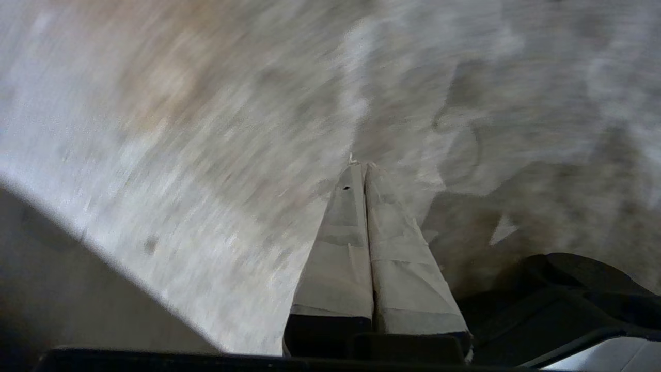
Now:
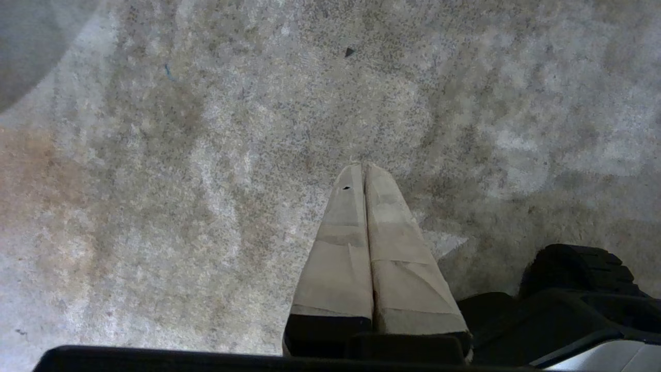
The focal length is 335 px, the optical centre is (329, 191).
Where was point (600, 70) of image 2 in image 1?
out of view
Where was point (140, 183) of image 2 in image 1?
[240, 75]
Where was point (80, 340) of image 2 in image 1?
[112, 226]
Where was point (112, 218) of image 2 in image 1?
[196, 104]
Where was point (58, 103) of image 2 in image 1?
out of view
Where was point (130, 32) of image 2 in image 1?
out of view
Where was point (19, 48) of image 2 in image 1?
out of view
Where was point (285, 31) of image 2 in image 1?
out of view
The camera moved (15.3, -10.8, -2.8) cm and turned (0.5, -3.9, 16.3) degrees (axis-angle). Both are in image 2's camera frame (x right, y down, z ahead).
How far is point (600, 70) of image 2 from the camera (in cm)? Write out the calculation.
Match in image 1: out of view, so can't triangulate
Estimated depth: about 44.6 cm
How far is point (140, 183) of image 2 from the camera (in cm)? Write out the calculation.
Match in image 1: (240, 75)
Lens distortion: small
With the camera's turn undone = (240, 75) rotated by (-0.5, 3.9, -16.3) degrees = (236, 106)
Disparity in x = 236 - 140 = 96 px
Pixels from centre = 236 - 329 = -93 px
Depth = (focal length * move right - pixels from centre * move ahead) / disparity = (335 * 15.3 - (-93) * (-2.8)) / 96 = (5125.5 - 260.4) / 96 = 4865.1 / 96 = 50.7 cm
